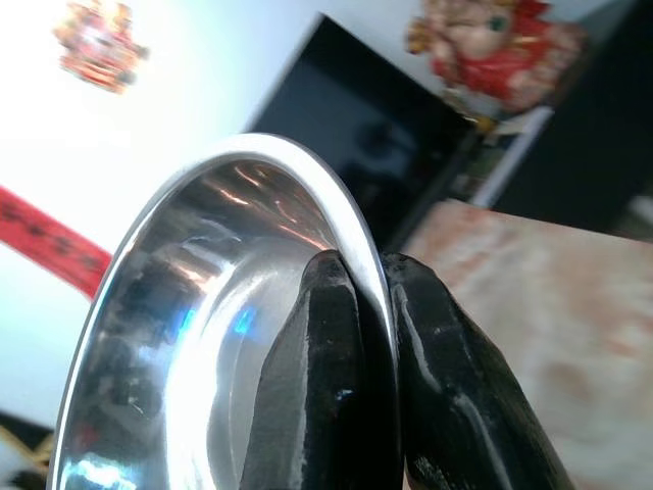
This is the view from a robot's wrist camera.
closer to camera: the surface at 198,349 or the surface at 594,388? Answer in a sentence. From the camera's viewpoint, the closer of the surface at 198,349 and the surface at 594,388 is the surface at 198,349.
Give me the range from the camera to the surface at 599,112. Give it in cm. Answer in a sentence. In this image, the depth of the surface at 599,112 is roughly 84.5 cm.
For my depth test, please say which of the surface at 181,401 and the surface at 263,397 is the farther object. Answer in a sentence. Comparing how far the surface at 181,401 and the surface at 263,397 are from the camera, the farther is the surface at 181,401.
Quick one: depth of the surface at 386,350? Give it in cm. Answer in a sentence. The surface at 386,350 has a depth from the camera of 7.0 cm.
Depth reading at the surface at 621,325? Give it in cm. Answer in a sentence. The surface at 621,325 is at a depth of 31.0 cm.
